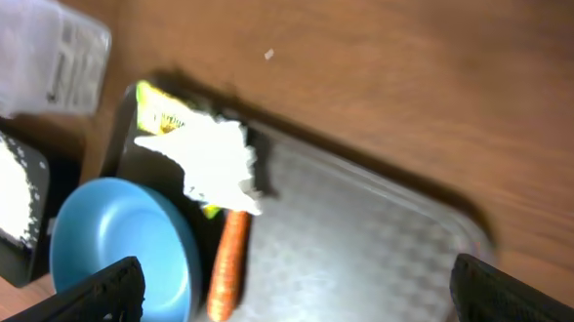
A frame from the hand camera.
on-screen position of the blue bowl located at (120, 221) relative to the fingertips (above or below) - above
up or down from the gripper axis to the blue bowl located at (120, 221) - down
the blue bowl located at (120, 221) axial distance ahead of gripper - 24.6cm
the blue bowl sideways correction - left by 20.7cm
